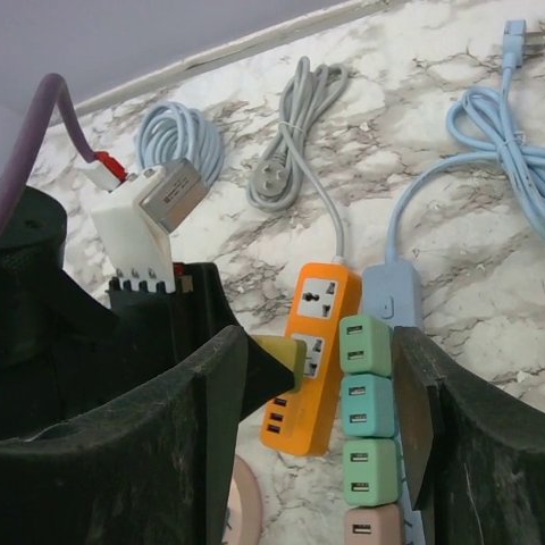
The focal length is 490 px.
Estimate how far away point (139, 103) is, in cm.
68.7
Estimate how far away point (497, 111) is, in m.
0.414
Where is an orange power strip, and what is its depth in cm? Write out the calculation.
Location: (301, 413)
Endpoints: (291, 453), (336, 264)
Size in the image = sqrt((336 - 291)^2 + (453 - 264)^2) = 194 px
True size: about 15.7 cm
Depth = focal length * true size / size in the image = 490 * 15.7 / 194 = 39.7 cm
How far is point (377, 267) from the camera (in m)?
0.407
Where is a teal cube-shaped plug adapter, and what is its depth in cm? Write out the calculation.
Location: (368, 388)
Endpoints: (367, 374), (369, 436)
Size in the image = sqrt((369 - 367)^2 + (436 - 374)^2) = 62 px
True size: about 4.0 cm
Depth = focal length * true size / size in the image = 490 * 4.0 / 62 = 31.6 cm
